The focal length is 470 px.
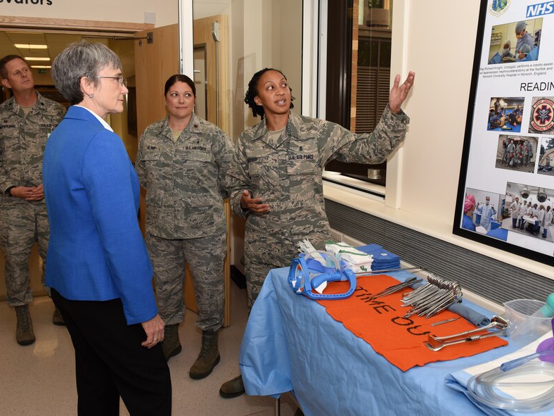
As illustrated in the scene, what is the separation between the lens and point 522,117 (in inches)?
58.0

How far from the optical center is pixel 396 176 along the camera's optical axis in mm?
2189

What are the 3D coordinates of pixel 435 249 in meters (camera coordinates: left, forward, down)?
(-0.61, 1.80, 0.16)

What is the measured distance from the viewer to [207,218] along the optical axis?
2532 mm

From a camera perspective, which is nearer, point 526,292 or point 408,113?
point 526,292

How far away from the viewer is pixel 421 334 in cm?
129

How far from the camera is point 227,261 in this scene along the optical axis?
3027 mm

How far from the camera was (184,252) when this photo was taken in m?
2.59

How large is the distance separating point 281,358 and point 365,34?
1993 mm

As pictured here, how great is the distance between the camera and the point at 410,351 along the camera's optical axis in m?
1.19

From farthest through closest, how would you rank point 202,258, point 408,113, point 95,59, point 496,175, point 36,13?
point 36,13 → point 202,258 → point 408,113 → point 496,175 → point 95,59

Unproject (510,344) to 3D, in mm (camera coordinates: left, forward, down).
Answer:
(-623, 1252, 364)

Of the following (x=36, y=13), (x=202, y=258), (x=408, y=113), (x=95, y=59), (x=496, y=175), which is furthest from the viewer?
(x=36, y=13)

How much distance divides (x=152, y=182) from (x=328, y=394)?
5.14ft

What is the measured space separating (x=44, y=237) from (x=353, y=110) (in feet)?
7.07

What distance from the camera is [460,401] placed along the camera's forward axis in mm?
1004

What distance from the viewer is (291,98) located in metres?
2.33

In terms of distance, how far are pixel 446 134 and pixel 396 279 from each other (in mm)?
618

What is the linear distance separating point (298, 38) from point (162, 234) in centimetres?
166

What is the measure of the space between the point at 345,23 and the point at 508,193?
1821 millimetres

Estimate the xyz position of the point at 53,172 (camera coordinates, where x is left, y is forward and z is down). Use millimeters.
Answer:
(649, 1340, -102)

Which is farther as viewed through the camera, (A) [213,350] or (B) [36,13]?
(B) [36,13]

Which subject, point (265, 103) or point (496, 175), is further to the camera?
point (265, 103)
